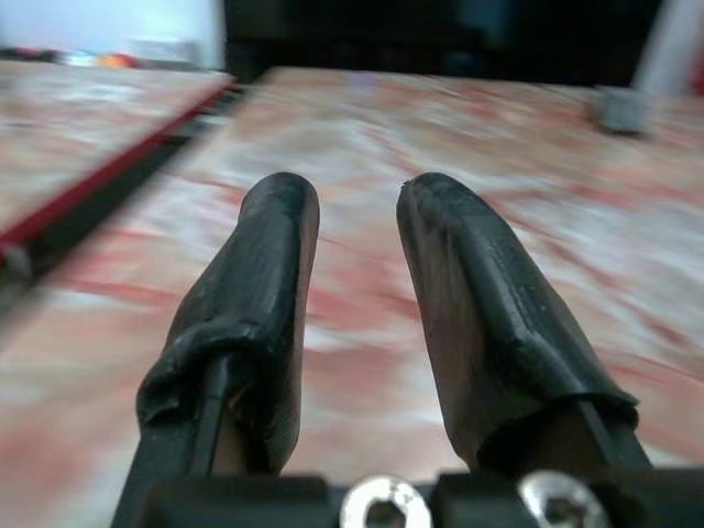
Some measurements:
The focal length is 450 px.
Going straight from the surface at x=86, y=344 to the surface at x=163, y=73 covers 79 centimetres.
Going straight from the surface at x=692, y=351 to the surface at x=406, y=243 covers 23 centimetres.
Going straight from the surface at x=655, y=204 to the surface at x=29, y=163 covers 58 centimetres.
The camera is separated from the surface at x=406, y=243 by 10 centimetres.
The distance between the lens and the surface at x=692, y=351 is 24 centimetres.
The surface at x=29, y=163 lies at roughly 43 centimetres from the camera.
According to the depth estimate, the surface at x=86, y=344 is 22 centimetres from the camera.
